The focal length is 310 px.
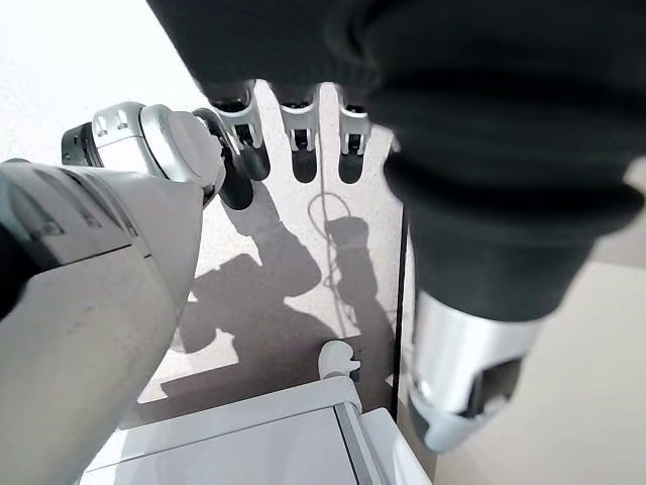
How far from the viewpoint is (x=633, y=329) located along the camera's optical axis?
0.32 metres

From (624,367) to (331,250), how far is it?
1.748 feet

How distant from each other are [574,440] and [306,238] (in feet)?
1.85

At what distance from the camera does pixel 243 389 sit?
819 mm

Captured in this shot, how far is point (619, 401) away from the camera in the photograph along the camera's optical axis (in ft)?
1.12

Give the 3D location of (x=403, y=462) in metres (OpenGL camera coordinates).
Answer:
(0.159, -0.355, -0.572)

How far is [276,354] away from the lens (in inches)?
31.82

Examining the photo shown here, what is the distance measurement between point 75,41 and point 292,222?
0.47 meters

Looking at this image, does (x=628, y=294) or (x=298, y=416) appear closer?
(x=628, y=294)

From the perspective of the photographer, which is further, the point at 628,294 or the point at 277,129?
the point at 277,129

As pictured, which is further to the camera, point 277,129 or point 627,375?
point 277,129

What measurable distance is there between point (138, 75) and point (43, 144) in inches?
8.15

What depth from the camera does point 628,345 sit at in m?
0.33

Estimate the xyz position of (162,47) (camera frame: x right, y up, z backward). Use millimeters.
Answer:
(-266, 379, -553)

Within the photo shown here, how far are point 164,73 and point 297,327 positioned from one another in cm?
59.4

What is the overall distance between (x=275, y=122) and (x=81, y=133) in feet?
1.44

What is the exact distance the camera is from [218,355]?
2.552ft

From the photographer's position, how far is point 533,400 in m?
0.46

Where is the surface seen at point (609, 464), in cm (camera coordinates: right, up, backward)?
(33.9, -22.8, -36.1)

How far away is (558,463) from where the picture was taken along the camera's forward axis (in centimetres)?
43.0

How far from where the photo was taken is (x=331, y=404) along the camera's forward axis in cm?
66.9
